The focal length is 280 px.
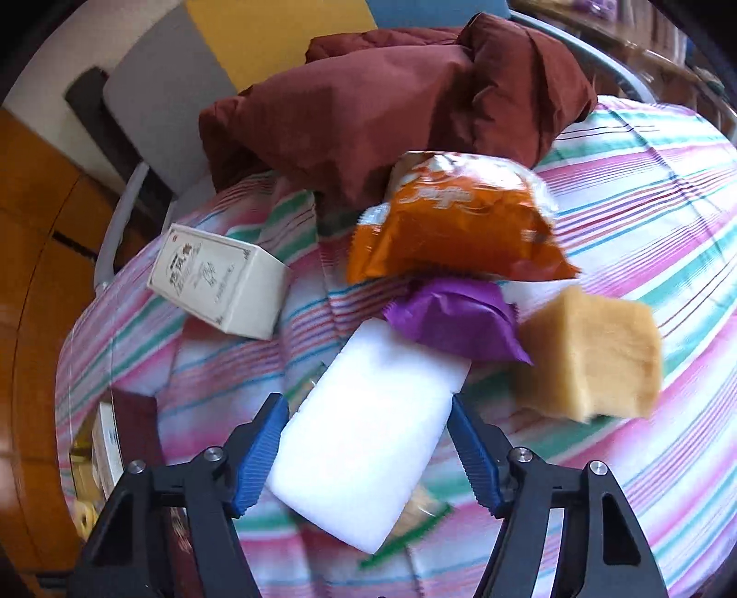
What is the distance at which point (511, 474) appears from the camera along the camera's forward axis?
6.6cm

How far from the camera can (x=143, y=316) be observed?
0.248 metres

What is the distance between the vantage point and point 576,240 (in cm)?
15.6

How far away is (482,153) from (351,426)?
0.617ft

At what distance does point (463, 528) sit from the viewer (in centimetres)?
11.7

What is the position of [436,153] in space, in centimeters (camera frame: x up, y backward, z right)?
(8.8, -12.9, 3.7)

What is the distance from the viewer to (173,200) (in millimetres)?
723

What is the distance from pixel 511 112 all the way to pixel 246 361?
10.65 inches

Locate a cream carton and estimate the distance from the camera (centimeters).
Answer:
[221, 281], 15.0 centimeters

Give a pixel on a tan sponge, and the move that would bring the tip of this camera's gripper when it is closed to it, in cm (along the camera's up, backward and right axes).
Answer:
(590,354), offset (2.1, 4.0, 9.0)

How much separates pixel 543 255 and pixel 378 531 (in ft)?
0.459

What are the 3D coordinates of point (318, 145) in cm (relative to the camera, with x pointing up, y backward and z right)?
(11.3, -15.8, -3.3)

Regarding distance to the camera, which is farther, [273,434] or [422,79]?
[422,79]

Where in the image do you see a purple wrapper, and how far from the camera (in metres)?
[456, 322], 0.118 metres

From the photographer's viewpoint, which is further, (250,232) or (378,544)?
(250,232)

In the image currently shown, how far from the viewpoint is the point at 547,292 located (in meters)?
0.151

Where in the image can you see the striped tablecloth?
(645, 207)

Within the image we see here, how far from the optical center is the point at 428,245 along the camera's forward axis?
5.13 inches

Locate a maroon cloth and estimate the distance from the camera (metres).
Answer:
(392, 101), 0.147 metres

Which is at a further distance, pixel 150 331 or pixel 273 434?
pixel 150 331

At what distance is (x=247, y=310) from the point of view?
0.530 ft

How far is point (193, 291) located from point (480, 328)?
0.166 m

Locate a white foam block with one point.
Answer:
(369, 433)
